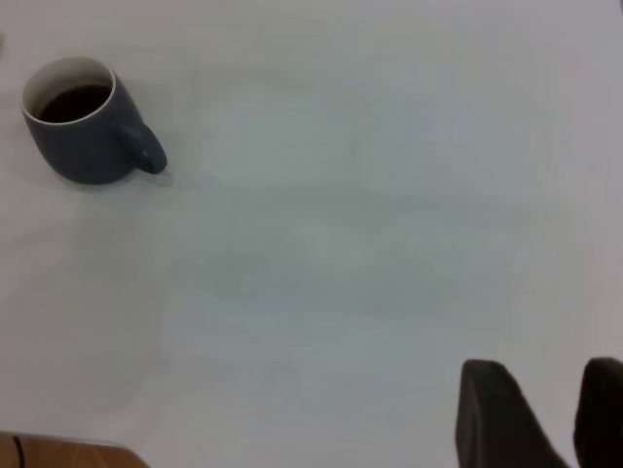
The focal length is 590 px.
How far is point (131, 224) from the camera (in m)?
0.56
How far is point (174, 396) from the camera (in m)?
0.48
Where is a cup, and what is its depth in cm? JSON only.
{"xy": [93, 148], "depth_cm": 52.4}
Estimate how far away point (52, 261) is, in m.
0.54
